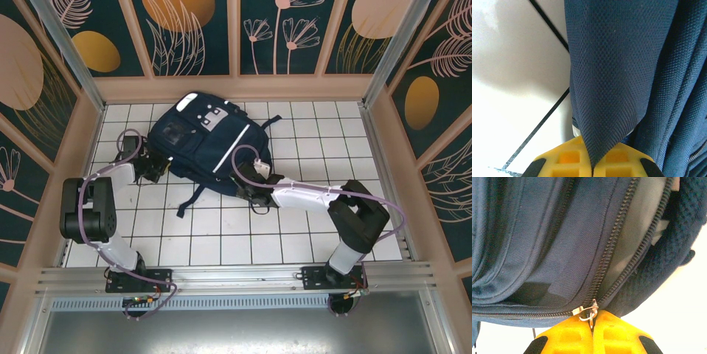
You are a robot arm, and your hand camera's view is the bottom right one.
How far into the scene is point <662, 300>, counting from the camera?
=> roughly 12.5cm
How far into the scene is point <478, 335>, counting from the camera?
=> roughly 19.2cm
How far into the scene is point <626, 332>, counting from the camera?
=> roughly 6.6cm
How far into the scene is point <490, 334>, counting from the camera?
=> roughly 18.7cm
